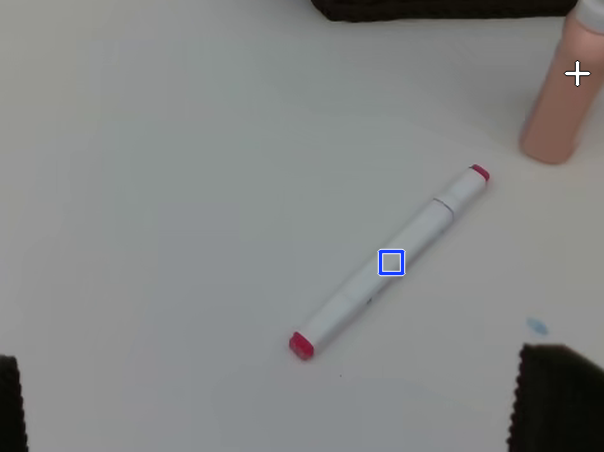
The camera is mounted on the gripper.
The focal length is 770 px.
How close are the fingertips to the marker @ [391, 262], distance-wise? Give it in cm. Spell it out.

twenty-seven centimetres

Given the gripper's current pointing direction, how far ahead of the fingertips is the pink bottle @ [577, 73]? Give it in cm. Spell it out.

twenty-six centimetres

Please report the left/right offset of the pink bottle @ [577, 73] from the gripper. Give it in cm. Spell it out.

right: sixteen centimetres

